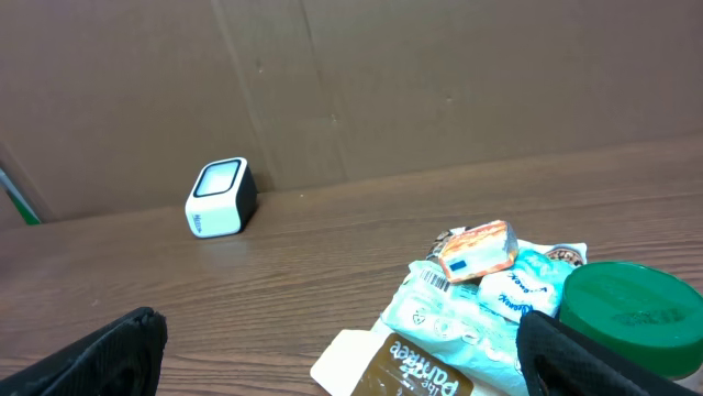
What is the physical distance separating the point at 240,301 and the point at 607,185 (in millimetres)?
478

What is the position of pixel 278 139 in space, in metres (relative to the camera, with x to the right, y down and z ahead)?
(-0.128, -0.105, 0.652)

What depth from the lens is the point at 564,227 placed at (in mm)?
397

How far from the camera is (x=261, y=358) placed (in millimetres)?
329

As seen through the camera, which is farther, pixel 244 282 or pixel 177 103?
pixel 177 103

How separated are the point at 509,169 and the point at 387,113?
0.212 meters

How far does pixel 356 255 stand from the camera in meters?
0.441

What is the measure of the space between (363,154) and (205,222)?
0.937ft

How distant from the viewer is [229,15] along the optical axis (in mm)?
565

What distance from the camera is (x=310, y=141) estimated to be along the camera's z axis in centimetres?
64.0

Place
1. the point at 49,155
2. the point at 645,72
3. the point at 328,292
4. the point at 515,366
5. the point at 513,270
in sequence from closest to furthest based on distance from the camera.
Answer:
1. the point at 515,366
2. the point at 513,270
3. the point at 328,292
4. the point at 645,72
5. the point at 49,155

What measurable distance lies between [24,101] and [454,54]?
864mm

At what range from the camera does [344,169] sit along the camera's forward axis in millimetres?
654

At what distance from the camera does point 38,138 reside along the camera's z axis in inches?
30.85

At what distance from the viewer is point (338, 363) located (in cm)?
27.7

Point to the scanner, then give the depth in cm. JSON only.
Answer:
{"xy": [221, 198], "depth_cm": 55.8}

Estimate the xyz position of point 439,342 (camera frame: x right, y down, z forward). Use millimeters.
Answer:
(61, 97, 235)

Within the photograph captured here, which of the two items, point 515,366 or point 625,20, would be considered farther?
point 625,20
